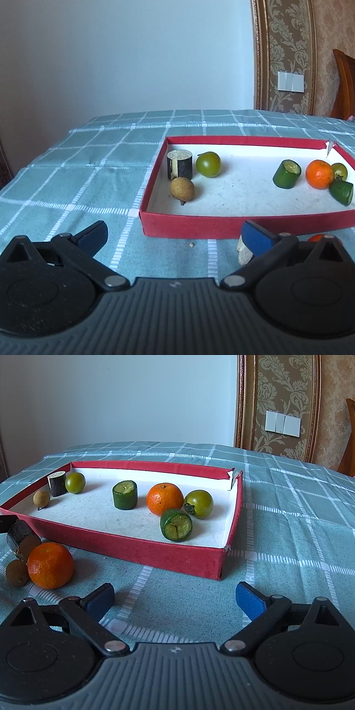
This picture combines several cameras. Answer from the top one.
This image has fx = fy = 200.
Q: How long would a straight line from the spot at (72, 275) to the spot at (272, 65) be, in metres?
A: 0.944 m
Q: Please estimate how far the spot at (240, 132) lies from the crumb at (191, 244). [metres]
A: 0.326 m
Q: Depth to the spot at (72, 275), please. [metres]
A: 0.058 m
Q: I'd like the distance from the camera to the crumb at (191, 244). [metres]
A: 0.183 m
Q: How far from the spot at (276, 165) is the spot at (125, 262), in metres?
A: 0.255 m
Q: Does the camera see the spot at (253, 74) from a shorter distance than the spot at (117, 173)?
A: No
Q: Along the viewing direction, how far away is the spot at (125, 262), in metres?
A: 0.169 m
